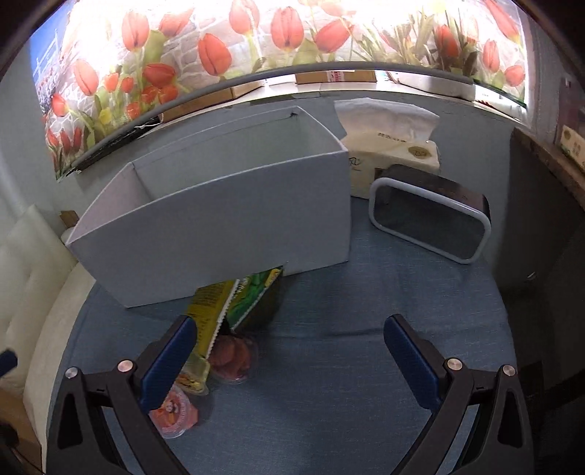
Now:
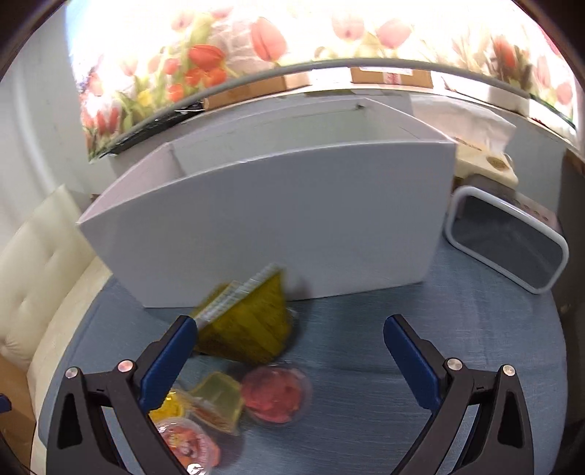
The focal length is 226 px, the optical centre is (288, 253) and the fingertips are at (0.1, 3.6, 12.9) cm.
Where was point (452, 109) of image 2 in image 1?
[373, 110]
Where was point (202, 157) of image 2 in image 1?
[162, 174]
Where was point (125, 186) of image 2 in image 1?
[99, 208]
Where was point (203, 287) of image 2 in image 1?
[174, 286]
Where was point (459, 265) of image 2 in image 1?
[383, 244]
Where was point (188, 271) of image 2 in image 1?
[158, 273]
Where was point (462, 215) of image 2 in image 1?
[388, 201]
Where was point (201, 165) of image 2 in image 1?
[162, 183]
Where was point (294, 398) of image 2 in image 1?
[246, 359]
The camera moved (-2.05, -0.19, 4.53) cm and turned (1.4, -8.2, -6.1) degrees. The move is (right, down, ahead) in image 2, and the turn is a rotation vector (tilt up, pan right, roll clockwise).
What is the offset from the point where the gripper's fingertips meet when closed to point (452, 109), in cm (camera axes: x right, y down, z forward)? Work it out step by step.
Same point in image 1: (373, 110)
Lens distortion: too large to triangulate
Estimated depth: about 14.5 cm
Right of the camera: about 16.4 cm
Down from the camera: about -14.4 cm
From the fingertips = (right, down, depth) - fingertips = (16.4, -14.4, 14.5) - (0.1, 3.6, 12.9) = (16.3, -18.0, 1.6) cm
Between the fingers? no
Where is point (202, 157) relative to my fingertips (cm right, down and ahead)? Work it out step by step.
Same point in image 1: (162, 174)
Lens distortion: too large to triangulate
Estimated depth: about 27.9 cm
Right of the camera: about -12.0 cm
Down from the camera: about -13.4 cm
From the fingertips = (right, down, depth) - fingertips = (-12.0, -13.4, 27.9) - (0.1, 3.6, 12.9) = (-12.1, -17.0, 15.0) cm
Between the fingers? no
